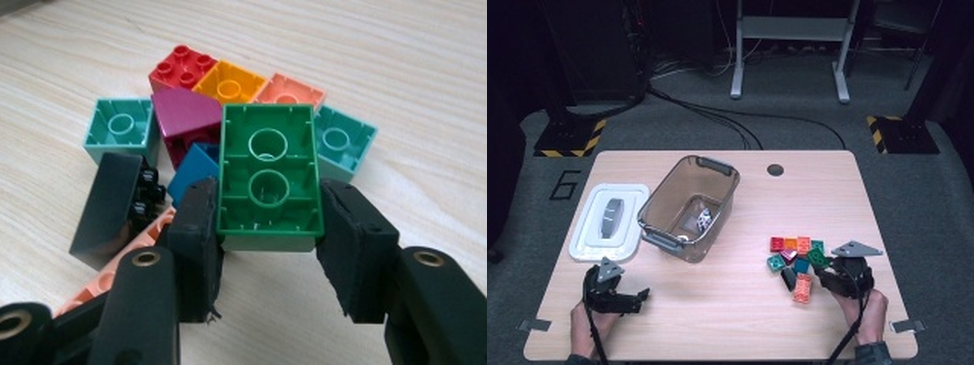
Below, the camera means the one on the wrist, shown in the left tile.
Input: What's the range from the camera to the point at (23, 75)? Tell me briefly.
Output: The point at (23, 75) appears at a camera distance of 21.8cm.
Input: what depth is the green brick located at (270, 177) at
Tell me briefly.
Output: The green brick located at (270, 177) sits 8.9cm from the camera.
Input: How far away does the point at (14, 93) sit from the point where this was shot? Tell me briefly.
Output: The point at (14, 93) lies at roughly 21.0cm from the camera.
